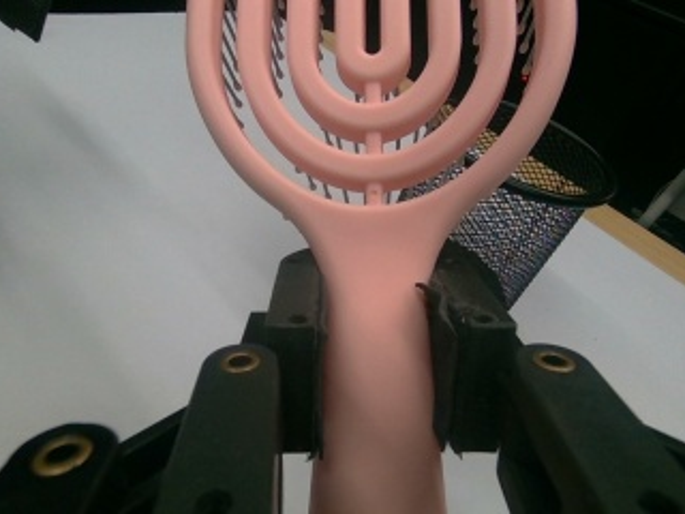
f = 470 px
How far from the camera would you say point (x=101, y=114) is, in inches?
That's 12.4 in.

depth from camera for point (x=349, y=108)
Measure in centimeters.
Roughly 7.6 cm.

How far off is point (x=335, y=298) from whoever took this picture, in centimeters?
7.6 cm, roughly.

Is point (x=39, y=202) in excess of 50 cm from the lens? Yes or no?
No

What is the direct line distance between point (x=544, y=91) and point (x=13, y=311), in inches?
approx 8.5 in

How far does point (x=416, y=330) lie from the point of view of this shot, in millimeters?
Somewhere near 75 mm.

